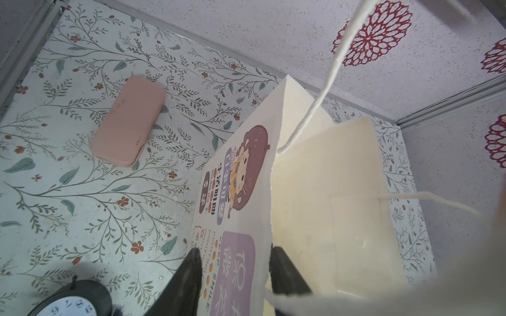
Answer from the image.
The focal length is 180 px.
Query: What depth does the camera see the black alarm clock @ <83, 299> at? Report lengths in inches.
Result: 9.1in
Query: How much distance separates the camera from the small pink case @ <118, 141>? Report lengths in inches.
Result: 11.9in
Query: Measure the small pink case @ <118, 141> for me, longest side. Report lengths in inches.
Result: 6.4in
